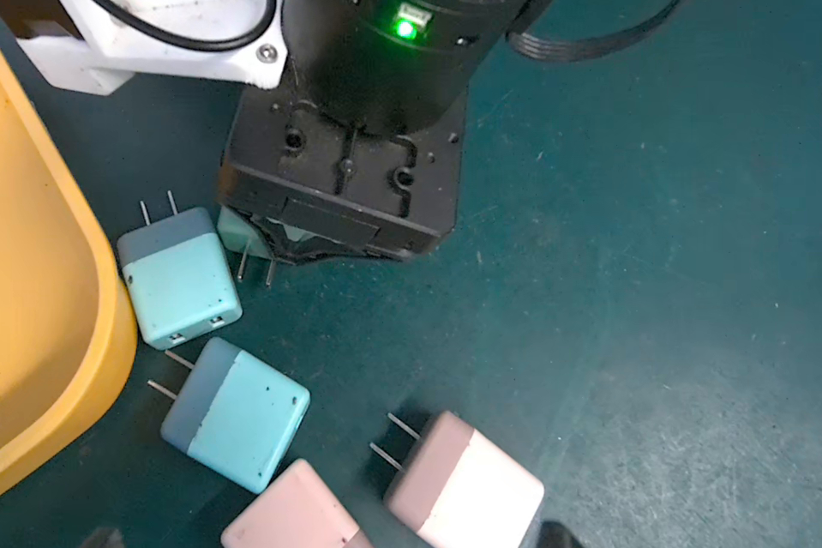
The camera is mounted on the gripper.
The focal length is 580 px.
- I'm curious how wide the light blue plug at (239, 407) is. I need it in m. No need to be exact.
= 0.04
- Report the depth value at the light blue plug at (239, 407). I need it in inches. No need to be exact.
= 8
